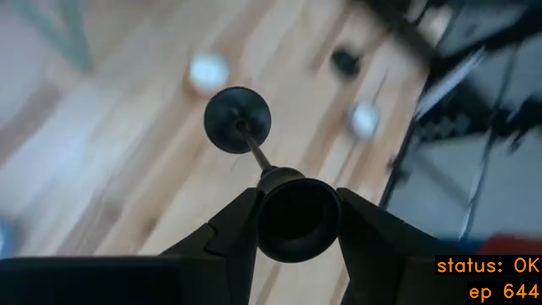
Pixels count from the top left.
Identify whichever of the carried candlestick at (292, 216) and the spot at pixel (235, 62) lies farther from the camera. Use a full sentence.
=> Measured from the camera, the farther of the carried candlestick at (292, 216) and the spot at pixel (235, 62) is the spot at pixel (235, 62).
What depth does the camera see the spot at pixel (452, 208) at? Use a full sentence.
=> The photo places the spot at pixel (452, 208) at a depth of 174.8 cm.
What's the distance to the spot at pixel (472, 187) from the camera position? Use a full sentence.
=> The spot at pixel (472, 187) has a depth from the camera of 187.2 cm.
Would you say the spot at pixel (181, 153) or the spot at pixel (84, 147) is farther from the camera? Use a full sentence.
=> Between the spot at pixel (181, 153) and the spot at pixel (84, 147), the greater distance from the camera belongs to the spot at pixel (181, 153).
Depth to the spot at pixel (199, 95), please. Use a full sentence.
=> From the lens, the spot at pixel (199, 95) is about 41.2 cm away.
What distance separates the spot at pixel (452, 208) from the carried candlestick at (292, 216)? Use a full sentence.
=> Going straight from the spot at pixel (452, 208) to the carried candlestick at (292, 216) covers 203.4 cm.
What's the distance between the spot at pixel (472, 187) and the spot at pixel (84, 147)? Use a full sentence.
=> A straight line from the spot at pixel (472, 187) to the spot at pixel (84, 147) would be 224.0 cm long.
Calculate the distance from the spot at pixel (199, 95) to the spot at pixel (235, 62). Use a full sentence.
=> Measured point to point, the spot at pixel (199, 95) and the spot at pixel (235, 62) are 8.7 cm apart.
